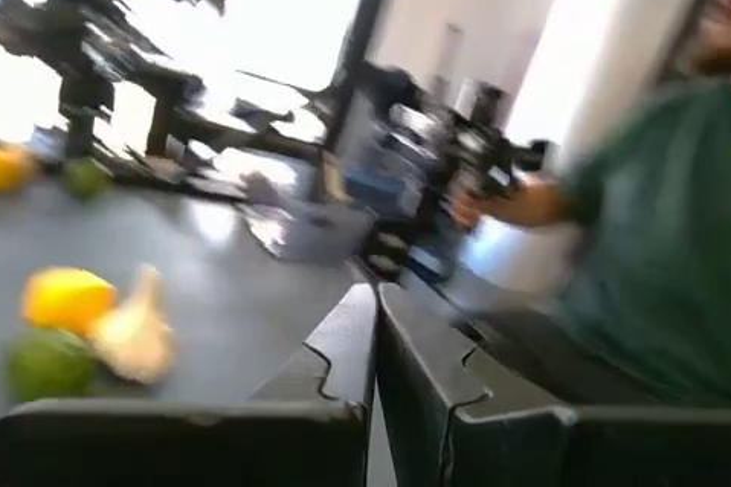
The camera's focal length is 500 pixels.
Operator: If the camera had to face away from the papery whitish garlic bulb, which way would it rotate, left or right?
Robot: right
Operator: For a grab at the centre of this view, which way would the grab be too far relative to the green fruit at pixel (49, 356), right or left?
Robot: right
